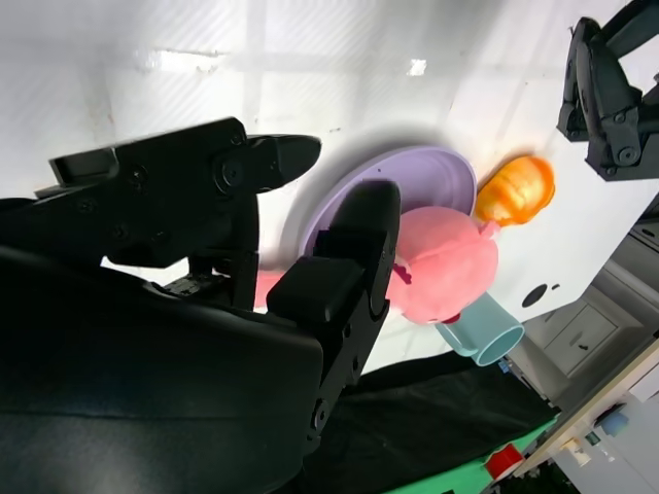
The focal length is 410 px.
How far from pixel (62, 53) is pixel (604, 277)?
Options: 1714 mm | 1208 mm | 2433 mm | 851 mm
2433 mm
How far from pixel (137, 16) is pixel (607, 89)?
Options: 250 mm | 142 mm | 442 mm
250 mm
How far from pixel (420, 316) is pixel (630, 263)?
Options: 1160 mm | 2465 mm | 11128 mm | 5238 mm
2465 mm
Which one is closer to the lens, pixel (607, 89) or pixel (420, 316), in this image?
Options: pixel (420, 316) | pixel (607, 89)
pixel (607, 89)
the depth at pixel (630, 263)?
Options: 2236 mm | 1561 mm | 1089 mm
2236 mm
